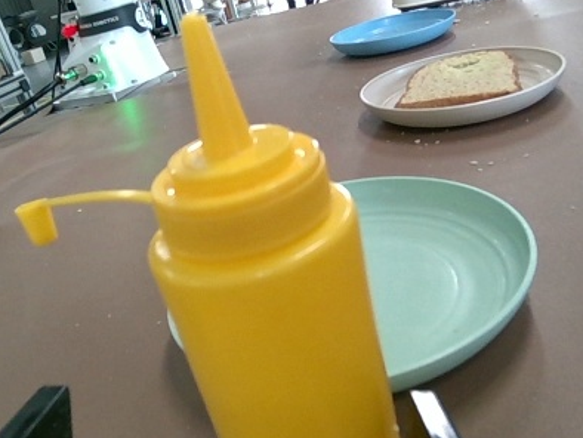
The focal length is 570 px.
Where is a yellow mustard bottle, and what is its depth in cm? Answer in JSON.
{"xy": [256, 255], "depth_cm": 10.9}
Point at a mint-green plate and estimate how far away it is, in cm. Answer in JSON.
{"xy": [450, 252], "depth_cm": 32.8}
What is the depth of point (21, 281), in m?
0.449
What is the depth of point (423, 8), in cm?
110.0
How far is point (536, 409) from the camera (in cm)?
22.7
